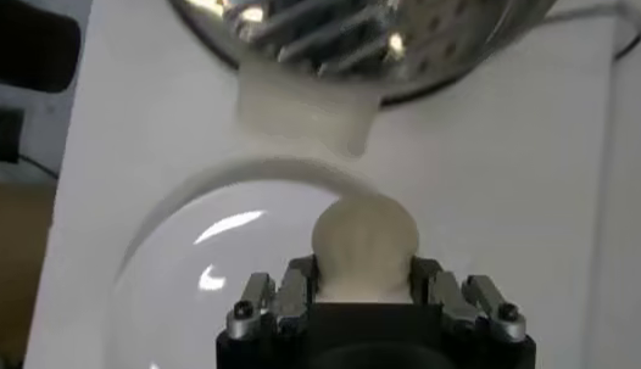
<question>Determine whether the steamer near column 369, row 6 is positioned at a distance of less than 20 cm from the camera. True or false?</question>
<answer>false</answer>
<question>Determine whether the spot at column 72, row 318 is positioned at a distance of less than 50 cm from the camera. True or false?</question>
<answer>true</answer>
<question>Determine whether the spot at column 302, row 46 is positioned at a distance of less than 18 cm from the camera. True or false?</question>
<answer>false</answer>
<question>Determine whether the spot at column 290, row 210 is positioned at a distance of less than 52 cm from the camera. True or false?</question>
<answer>true</answer>
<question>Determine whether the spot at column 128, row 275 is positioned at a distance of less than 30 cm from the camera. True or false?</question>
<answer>false</answer>
